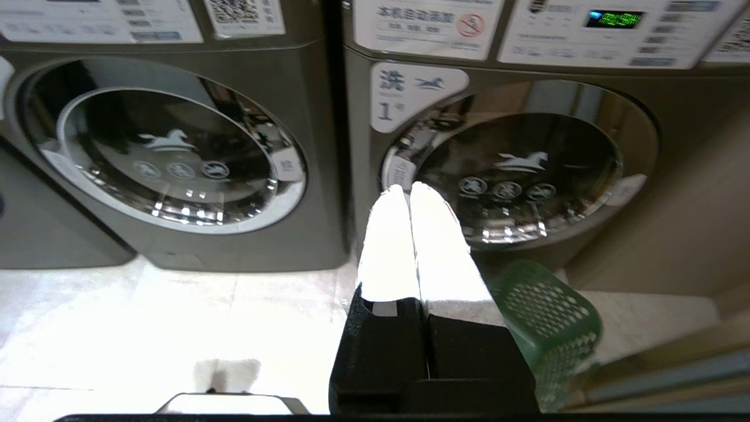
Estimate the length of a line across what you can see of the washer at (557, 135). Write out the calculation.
True size ≈ 64.2 cm
Edge pixels: (350, 135), (706, 135)
Size in the image = 706 - 350 = 356 px
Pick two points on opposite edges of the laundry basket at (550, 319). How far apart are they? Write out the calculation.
True size ≈ 32.1 cm
Edge pixels: (526, 261), (574, 373)
Size in the image = sqrt((574 - 526)^2 + (373 - 261)^2) = 122 px
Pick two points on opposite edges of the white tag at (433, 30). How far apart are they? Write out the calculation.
True size ≈ 19.2 cm
Edge pixels: (354, 30), (495, 30)
Size in the image = 495 - 354 = 141 px
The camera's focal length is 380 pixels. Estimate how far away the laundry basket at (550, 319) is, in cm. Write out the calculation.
Depth = focal length * true size / size in the image = 380 * 32.1 / 122 = 100.0 cm
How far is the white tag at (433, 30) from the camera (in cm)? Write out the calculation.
Depth = focal length * true size / size in the image = 380 * 19.2 / 141 = 51.7 cm
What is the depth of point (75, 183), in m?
0.840
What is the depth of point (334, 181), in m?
0.895
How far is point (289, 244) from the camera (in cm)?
110.6
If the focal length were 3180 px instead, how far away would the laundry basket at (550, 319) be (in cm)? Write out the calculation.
Depth = focal length * true size / size in the image = 3180 * 32.1 / 122 = 836.7 cm
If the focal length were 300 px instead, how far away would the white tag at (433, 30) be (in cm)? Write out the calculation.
Depth = focal length * true size / size in the image = 300 * 19.2 / 141 = 40.9 cm
